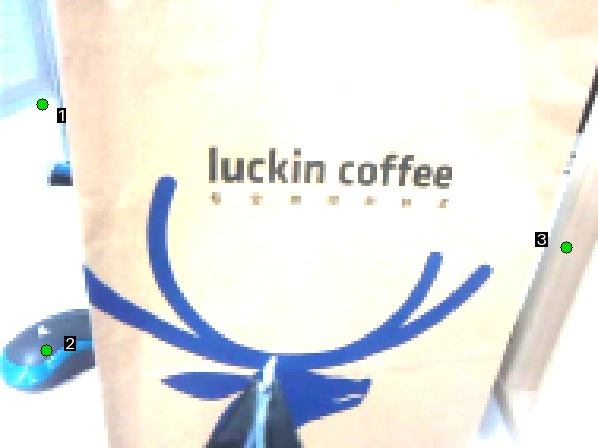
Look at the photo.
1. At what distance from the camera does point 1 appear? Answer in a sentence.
It's about 63.8 centimeters away.
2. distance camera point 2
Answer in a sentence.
It's about 32.3 centimeters away.
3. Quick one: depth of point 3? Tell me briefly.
Roughly 27.6 centimeters from the viewpoint.
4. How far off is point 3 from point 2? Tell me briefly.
Just about 37.7 centimeters.
